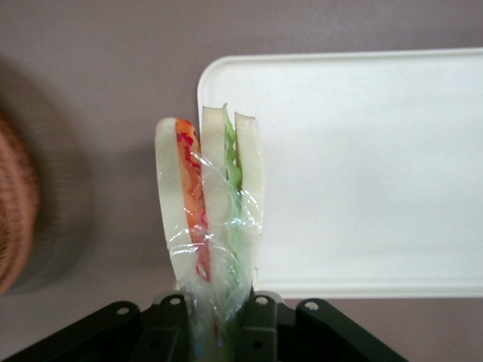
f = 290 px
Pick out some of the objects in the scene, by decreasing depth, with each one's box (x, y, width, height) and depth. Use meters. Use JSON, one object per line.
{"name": "white rectangular tray", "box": [198, 49, 285, 249], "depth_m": 0.307}
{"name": "brown wicker basket", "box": [0, 114, 39, 181], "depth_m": 0.267}

